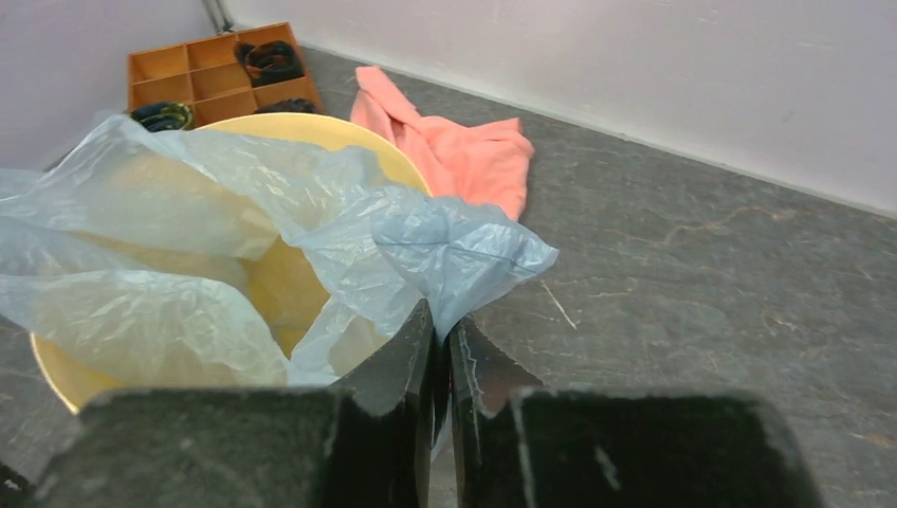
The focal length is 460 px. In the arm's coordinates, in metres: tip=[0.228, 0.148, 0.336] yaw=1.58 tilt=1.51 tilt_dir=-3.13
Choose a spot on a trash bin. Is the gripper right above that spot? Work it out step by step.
Trash bin: at (73, 381)
Spot straight below the gripper: (441, 307)
Offset right in the image ≈ -0.189 m
Offset up in the image ≈ 0.008 m (as if seen from straight overhead; perspective puts the point's pixel below the landing spot)
Image right, in the arm's axes = (cos(yaw), sin(yaw)) = (cos(1.58), sin(1.58)) = (-0.009, 1.000)
Image up, in the arm's axes = (-sin(yaw), cos(yaw)) = (-1.000, -0.009)
Move = offset right * image right + offset up * image up = -0.189 * (-0.009, 1.000) + 0.008 * (-1.000, -0.009) = (-0.006, -0.189) m
Goal = tip + move = (0.228, 0.148) + (-0.006, -0.189) = (0.222, -0.041) m
Length of the move = sqrt((-0.006)^2 + (-0.189)^2) = 0.189 m
Lined up (within 0.02 m)? 0.189 >= 0.02, so no
